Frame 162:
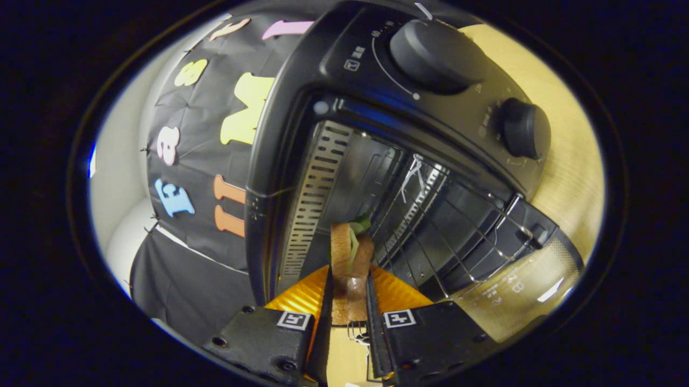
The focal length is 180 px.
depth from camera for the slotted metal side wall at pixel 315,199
Somewhere near 136 millimetres.
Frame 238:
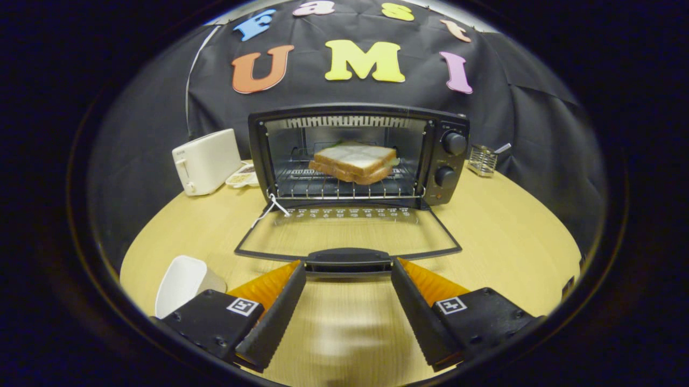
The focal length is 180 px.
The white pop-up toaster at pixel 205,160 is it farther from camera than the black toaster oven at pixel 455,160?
yep
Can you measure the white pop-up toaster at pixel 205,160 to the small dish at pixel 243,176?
The distance is about 119 millimetres.
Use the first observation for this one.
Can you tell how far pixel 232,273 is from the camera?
Roughly 750 millimetres.
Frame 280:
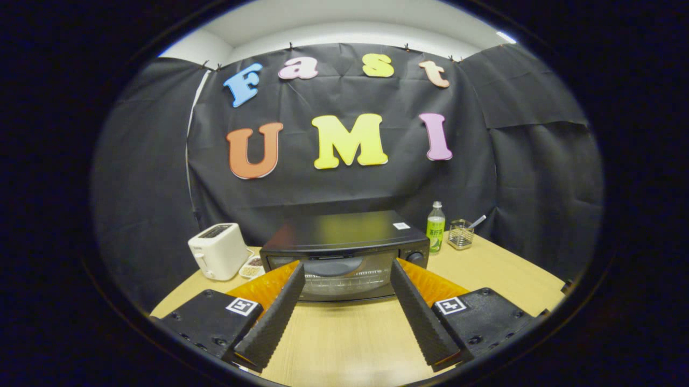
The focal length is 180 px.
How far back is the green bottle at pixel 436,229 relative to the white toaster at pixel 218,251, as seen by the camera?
By about 115 millimetres.
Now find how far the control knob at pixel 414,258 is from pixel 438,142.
Estimated: 768 millimetres.
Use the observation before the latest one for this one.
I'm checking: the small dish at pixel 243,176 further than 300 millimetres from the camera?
yep
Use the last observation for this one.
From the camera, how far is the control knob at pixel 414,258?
I'd say 283 millimetres.
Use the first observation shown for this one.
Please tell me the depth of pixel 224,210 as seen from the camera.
Pixel 224,210 sits about 678 millimetres away.
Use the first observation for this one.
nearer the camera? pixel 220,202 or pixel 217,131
That's pixel 217,131.
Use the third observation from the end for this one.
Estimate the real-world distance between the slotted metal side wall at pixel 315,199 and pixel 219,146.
Just about 725 millimetres.
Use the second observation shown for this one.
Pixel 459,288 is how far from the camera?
Maybe 83 millimetres.
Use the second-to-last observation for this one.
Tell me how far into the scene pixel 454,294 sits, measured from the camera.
I'd estimate 77 millimetres.
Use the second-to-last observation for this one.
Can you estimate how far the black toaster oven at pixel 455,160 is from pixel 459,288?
approx 223 millimetres
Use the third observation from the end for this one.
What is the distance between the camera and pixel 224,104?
490 millimetres, roughly.
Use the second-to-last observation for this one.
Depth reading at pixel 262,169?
It's 242 millimetres away.
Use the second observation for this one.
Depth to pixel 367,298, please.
I'd say 154 millimetres.
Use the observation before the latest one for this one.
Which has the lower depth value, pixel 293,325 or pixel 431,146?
That's pixel 293,325.
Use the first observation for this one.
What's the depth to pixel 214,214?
About 695 millimetres.
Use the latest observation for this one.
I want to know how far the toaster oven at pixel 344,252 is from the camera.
Close to 281 millimetres.
